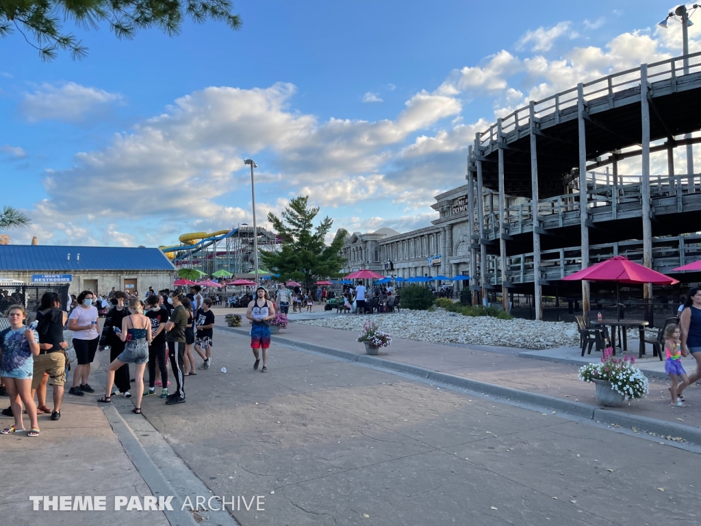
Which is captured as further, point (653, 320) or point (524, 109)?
point (524, 109)

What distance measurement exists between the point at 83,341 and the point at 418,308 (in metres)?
20.5

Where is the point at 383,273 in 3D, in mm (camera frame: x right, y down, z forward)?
(4746, 1549, 74938)

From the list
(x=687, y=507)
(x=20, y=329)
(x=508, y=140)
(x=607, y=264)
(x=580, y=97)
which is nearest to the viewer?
(x=687, y=507)

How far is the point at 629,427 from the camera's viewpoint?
644cm

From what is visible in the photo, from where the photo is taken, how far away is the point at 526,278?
77.6ft

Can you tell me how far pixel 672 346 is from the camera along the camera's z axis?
23.2 ft

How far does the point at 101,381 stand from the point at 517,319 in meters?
15.7

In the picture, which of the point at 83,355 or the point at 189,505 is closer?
the point at 189,505

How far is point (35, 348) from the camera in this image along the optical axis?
608 cm

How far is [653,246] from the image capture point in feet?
74.2

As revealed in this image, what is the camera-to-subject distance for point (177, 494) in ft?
14.5

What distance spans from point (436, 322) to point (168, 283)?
37.5 meters

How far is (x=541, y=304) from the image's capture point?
72.1 ft

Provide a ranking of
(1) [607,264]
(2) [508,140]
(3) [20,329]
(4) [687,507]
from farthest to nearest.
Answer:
1. (2) [508,140]
2. (1) [607,264]
3. (3) [20,329]
4. (4) [687,507]

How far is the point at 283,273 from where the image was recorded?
35312 millimetres

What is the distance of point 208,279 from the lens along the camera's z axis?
6800 centimetres

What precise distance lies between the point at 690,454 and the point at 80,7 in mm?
7759

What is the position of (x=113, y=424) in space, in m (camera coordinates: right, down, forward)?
(-3.09, 2.10, 6.70)

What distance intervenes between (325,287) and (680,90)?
39.9 metres

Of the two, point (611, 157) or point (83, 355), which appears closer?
point (83, 355)

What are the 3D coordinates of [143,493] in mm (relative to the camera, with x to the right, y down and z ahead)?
(-1744, 1940, 4324)

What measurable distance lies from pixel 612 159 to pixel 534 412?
83.0 feet
